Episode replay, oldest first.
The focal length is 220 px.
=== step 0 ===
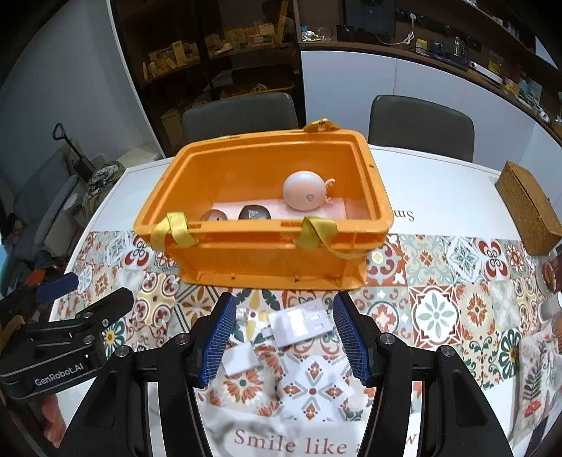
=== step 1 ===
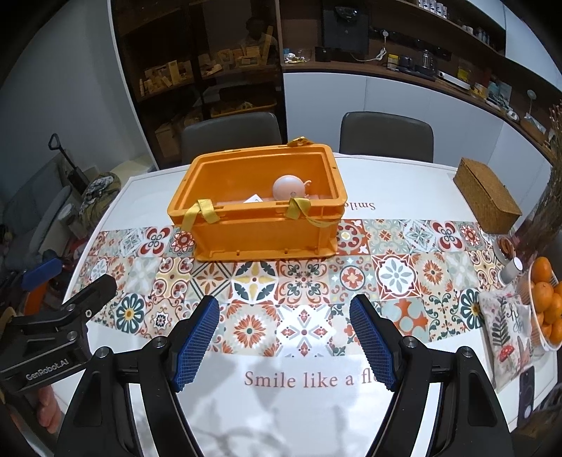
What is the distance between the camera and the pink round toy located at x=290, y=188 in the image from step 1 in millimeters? 456
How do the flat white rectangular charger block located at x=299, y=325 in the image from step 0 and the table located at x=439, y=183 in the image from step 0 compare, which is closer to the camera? flat white rectangular charger block
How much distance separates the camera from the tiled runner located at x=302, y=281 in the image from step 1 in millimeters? 393
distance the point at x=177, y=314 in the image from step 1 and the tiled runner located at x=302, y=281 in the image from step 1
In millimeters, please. 248
